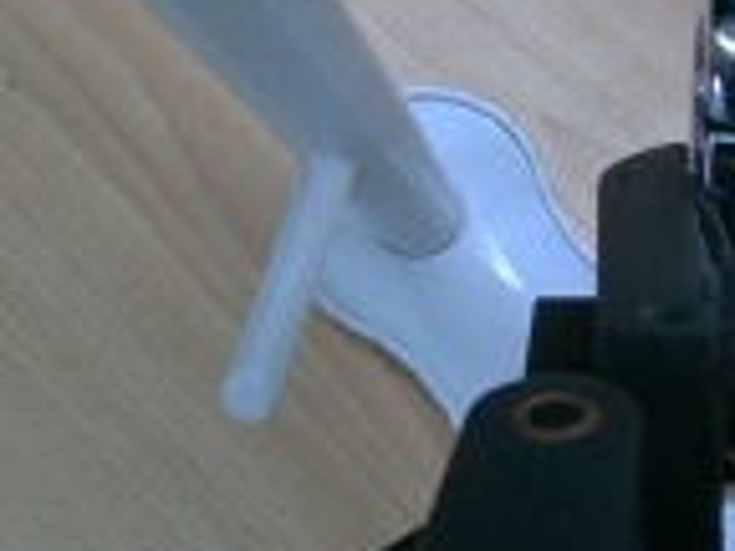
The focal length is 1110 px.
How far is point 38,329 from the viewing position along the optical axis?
0.923ft

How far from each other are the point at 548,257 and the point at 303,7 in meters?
0.117

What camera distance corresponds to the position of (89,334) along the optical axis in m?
0.278

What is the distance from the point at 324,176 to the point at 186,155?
0.109m

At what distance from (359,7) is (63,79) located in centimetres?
7.5

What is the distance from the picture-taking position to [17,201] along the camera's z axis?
0.950 feet

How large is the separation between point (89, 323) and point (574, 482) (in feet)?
0.735

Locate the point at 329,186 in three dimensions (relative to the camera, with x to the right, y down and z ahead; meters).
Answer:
(-0.005, -0.014, 0.178)

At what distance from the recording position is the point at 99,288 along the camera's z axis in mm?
279

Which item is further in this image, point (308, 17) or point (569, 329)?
point (308, 17)

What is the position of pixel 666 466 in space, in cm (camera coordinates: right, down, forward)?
(2.1, 1.4, 7.8)

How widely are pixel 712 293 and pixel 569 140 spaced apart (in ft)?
0.593

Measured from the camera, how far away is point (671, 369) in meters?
0.077

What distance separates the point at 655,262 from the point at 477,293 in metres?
0.157

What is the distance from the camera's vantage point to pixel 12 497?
0.902 ft

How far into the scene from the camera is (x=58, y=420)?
276mm

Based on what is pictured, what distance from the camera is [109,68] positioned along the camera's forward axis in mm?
291

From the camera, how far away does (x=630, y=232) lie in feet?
0.299

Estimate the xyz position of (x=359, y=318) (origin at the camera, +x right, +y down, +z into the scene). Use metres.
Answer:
(0.000, 0.009, 0.248)
